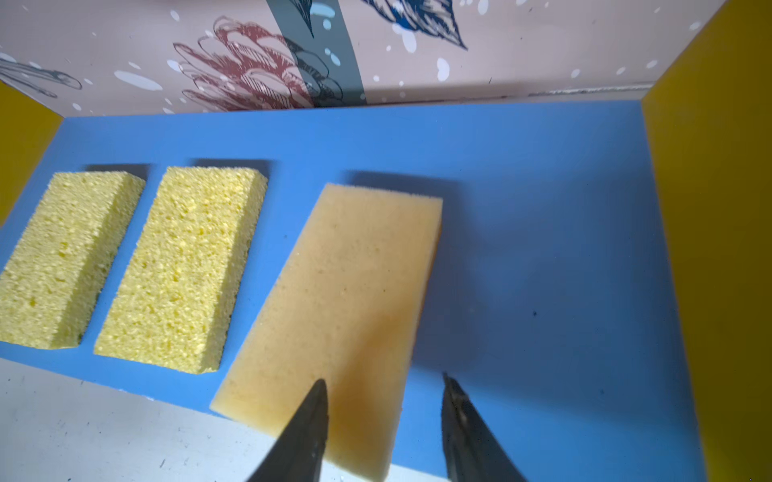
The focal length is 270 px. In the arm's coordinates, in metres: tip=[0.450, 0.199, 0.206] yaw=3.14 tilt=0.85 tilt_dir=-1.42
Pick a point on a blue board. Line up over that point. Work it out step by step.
Blue board: pixel (551, 318)
Going straight down, the gripper lands at: (389, 389)
Gap right in the image ≈ 0.076 m
Gap up in the image ≈ 0.028 m
Image right, in the arm's axes = (cos(yaw), sin(yaw)) = (cos(3.14), sin(3.14)) = (-1.000, 0.002)
Image up, in the arm's axes = (-sin(yaw), cos(yaw)) = (-0.002, -1.000)
Move = gap right × image right + gap up × image up = 0.076 × (-1.000, 0.002) + 0.028 × (-0.002, -1.000) = (-0.076, -0.028) m
Goal = tip + move = (0.450, 0.199) + (-0.076, -0.028) = (0.374, 0.171) m
Distance to move = √((-0.076)² + (-0.028)²) = 0.081 m
Lined up already (within 0.02 m)? 0.081 ≥ 0.02, so no
